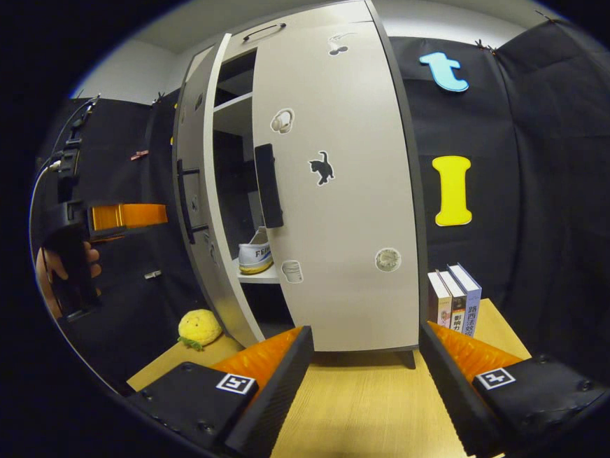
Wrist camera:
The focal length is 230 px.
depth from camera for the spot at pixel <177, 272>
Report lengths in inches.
~29.1 in
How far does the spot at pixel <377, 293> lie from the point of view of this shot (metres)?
~0.357 m
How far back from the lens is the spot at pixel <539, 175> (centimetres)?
~45.8 cm
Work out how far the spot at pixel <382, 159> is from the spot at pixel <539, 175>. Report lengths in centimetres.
~77.4 cm
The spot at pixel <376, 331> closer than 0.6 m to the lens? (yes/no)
Yes
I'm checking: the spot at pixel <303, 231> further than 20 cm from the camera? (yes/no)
Yes
